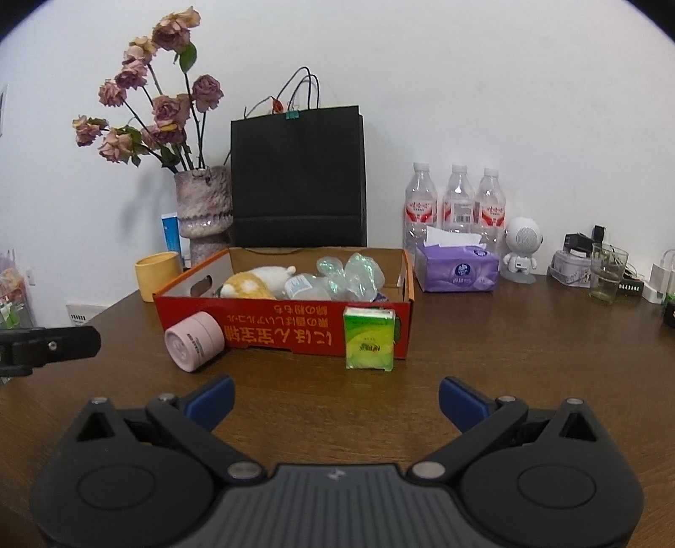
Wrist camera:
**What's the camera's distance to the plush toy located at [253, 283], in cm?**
39.9 centimetres.

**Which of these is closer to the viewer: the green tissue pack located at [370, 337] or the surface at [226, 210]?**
The green tissue pack located at [370, 337].

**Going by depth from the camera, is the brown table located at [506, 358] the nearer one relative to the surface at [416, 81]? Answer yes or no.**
Yes.

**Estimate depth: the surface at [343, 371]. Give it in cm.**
33.3 centimetres.

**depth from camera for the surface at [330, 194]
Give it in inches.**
21.1 inches.

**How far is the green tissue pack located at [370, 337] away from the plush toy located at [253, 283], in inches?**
6.9 inches.

